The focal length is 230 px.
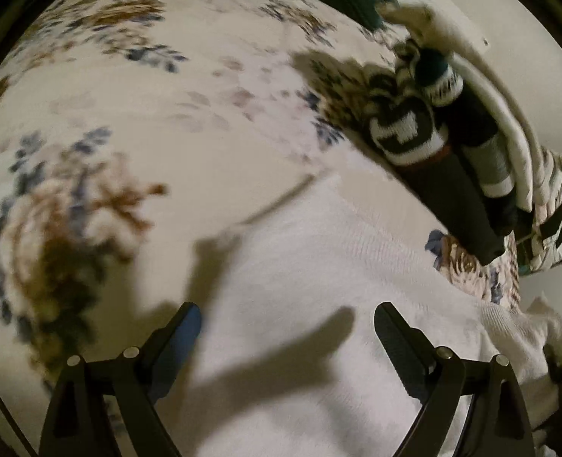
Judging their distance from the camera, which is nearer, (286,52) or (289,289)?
(289,289)

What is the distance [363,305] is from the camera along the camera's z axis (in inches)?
6.67

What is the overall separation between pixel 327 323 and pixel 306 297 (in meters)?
0.025

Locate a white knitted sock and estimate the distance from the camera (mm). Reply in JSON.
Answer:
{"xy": [303, 284], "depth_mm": 162}

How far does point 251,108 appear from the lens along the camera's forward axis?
8.00 inches

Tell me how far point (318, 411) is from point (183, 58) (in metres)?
0.364

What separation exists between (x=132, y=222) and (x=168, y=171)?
0.153 ft

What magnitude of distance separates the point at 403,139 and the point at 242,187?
0.167 meters

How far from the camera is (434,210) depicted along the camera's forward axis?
246mm

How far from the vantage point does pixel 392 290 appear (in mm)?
184

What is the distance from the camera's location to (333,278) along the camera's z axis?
0.171 metres

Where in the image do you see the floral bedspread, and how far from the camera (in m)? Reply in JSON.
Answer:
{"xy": [132, 132], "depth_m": 0.155}

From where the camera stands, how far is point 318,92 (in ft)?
0.813

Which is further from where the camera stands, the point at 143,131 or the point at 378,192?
the point at 378,192

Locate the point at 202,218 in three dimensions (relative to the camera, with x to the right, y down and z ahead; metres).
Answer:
(-0.055, -0.007, 0.156)

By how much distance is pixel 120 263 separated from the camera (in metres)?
0.127

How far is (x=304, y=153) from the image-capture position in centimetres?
20.5

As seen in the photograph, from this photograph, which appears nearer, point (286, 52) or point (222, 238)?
point (222, 238)

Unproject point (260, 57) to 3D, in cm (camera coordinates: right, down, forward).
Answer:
(-2.7, -21.8, 23.8)
